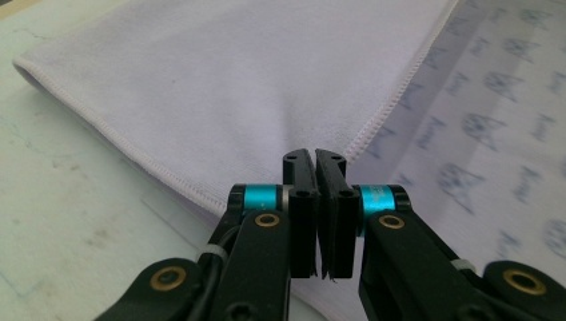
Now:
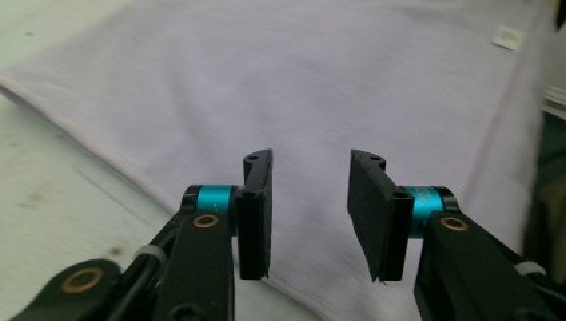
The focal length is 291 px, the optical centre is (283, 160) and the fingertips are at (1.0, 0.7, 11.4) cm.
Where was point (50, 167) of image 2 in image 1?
[115, 198]
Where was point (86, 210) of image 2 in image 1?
[158, 253]
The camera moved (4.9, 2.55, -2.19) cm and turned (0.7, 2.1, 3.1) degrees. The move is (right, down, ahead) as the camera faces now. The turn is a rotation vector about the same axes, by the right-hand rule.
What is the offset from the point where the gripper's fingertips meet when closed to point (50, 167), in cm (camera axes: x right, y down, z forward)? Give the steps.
In image 1: (115, 198)
Lens distortion: small
Corrected for the turn = (115, 198) rotated by (-0.7, -2.1, -3.1) degrees = (103, 212)
Shift in x = 103 - 50 = 53 px
Pixels from centre = 103 - 283 = -180 px
Depth = (focal length * move right - pixels from centre * move ahead) / shift = (291 * 4.9 - (-180) * (-2.19)) / 53 = (1425.9 - 394.2) / 53 = 1031.7 / 53 = 19.5 cm
Right of the camera ≈ -15.8 cm
Down from the camera ≈ 0.5 cm
Offset = (right, down, depth) - fingertips = (-15.8, 0.5, 19.5) - (1.0, 0.7, 11.4) = (-16.8, -0.2, 8.1) cm
Between the fingers? no
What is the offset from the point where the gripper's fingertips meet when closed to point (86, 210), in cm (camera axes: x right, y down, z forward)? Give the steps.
In image 1: (158, 253)
Lens distortion: small
Corrected for the turn = (158, 253) rotated by (-0.7, -2.1, -3.1) degrees = (150, 266)
Shift in x = 150 - 86 = 64 px
Pixels from centre = 150 - 283 = -133 px
Depth = (focal length * move right - pixels from centre * move ahead) / shift = (291 * 4.9 - (-133) * (-2.19)) / 64 = (1425.9 - 291.27) / 64 = 1134.63 / 64 = 17.7 cm
Right of the camera ≈ -12.1 cm
Down from the camera ≈ 3.1 cm
Offset = (right, down, depth) - fingertips = (-12.1, 3.1, 17.7) - (1.0, 0.7, 11.4) = (-13.1, 2.4, 6.3) cm
Between the fingers? no
